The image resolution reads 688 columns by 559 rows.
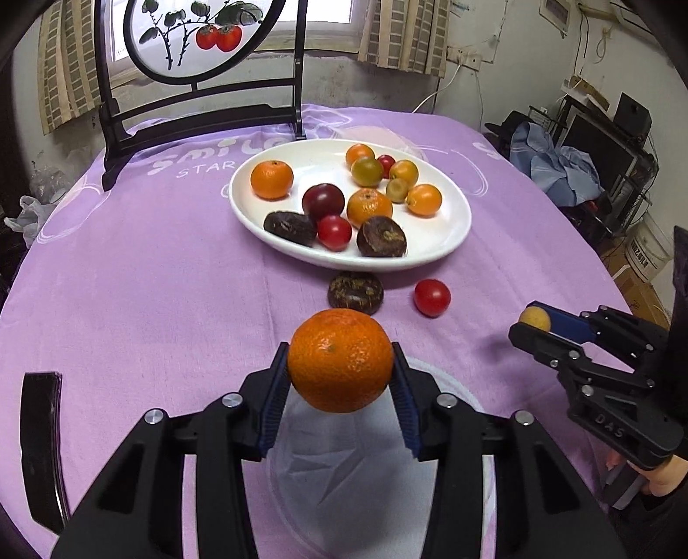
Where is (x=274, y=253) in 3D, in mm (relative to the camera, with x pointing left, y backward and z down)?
(62, -235, -24)

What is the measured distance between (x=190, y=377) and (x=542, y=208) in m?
0.533

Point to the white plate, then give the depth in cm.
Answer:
[456, 241], 21.2 cm

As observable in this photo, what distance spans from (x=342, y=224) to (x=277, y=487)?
0.651ft

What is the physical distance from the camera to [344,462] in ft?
0.453

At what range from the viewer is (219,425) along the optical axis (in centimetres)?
6.2

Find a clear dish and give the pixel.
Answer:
(452, 381)

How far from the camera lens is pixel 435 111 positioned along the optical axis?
999 millimetres

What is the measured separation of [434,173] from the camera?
31.7cm

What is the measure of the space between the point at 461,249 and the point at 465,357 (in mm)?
127

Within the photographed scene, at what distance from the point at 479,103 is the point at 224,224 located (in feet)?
4.398

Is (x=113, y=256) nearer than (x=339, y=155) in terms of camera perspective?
Yes

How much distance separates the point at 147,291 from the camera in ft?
0.634

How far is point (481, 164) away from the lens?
409mm

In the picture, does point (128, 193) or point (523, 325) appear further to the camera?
point (128, 193)

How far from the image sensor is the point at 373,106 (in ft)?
3.179

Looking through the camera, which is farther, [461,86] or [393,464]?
[461,86]

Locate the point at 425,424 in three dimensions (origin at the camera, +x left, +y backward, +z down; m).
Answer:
(-0.024, -0.069, 0.043)

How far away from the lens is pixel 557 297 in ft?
0.787
